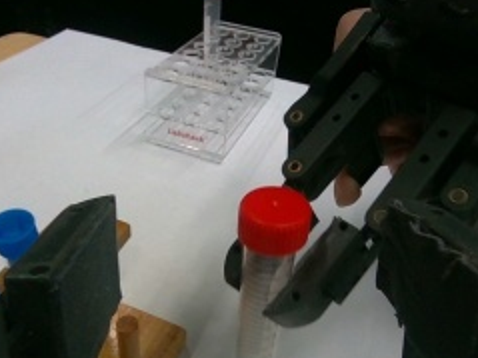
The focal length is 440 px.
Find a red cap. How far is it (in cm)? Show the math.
Pixel: (277, 215)
Edges: (239, 221), (311, 221)
Span in pixels = 311 - 239 = 72 px
Actual span ≈ 2.0 cm
Depth = focal length * actual span / span in pixels = 440 * 2.0 / 72 = 12.2 cm
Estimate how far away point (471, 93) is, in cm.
13.9
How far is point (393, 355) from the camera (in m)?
0.266
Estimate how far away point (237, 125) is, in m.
0.439
